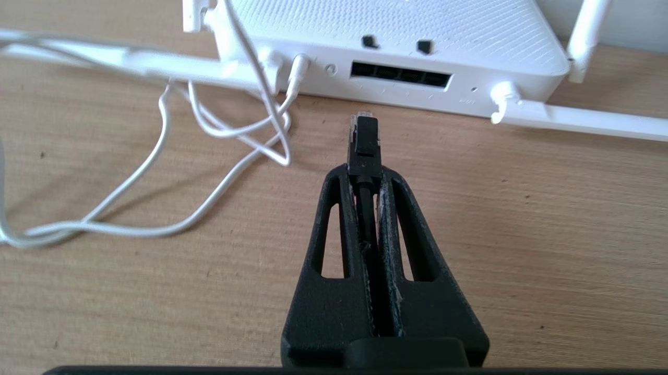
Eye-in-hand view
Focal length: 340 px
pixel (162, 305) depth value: 13 cm
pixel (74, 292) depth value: 13 cm
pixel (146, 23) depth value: 25 cm
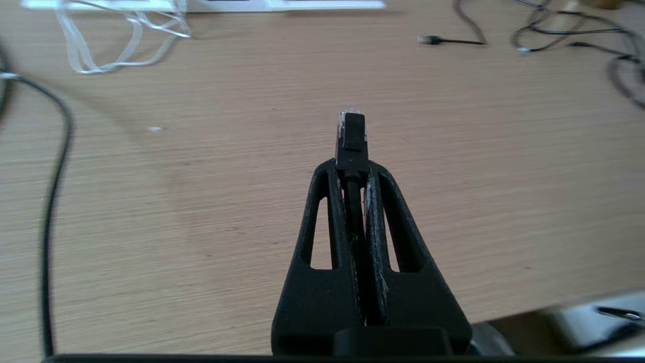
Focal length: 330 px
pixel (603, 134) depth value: 42 cm
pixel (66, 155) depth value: 30 cm
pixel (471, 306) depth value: 28 cm
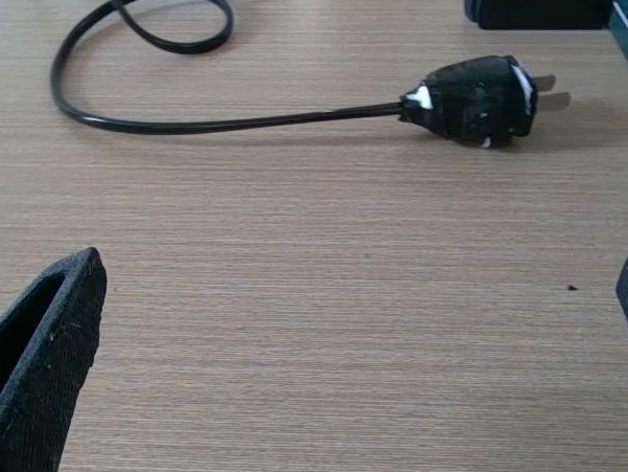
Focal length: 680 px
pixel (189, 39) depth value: 31 cm
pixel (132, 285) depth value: 20 cm
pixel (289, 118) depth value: 25 cm
